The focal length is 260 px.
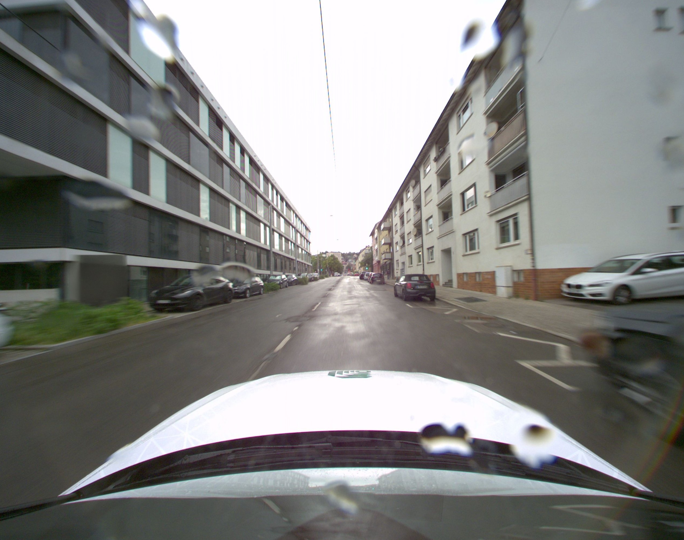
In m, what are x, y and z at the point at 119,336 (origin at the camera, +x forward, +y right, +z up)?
(6.89, -5.75, -1.69)

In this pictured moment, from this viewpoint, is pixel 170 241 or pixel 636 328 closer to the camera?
pixel 636 328

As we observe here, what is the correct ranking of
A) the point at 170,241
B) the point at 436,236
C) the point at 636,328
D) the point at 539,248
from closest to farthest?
the point at 636,328, the point at 539,248, the point at 170,241, the point at 436,236

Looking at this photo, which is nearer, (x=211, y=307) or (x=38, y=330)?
(x=38, y=330)

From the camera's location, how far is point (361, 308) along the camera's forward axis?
10531mm

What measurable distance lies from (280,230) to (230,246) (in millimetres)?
20700

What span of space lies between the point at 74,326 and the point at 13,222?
9288mm

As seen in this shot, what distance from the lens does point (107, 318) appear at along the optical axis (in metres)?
7.57

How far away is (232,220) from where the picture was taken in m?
27.5

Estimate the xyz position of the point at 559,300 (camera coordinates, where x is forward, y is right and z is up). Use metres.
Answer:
(9.72, 8.19, -1.14)

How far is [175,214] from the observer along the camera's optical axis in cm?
1792

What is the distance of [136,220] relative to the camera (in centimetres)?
1517

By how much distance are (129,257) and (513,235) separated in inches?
801

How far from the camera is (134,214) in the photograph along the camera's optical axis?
15.0 metres

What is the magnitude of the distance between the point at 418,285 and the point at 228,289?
10317 millimetres

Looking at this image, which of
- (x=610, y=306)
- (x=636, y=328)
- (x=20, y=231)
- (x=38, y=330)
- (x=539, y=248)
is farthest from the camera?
(x=20, y=231)

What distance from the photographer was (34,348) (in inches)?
232

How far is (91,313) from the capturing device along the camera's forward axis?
7542 millimetres

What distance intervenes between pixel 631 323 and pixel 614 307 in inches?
18.5

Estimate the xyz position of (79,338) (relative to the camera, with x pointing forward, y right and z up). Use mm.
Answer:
(6475, -6365, -1631)

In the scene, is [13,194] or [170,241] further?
[170,241]

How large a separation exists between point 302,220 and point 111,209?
185 feet

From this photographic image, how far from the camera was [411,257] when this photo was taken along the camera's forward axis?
3276 cm
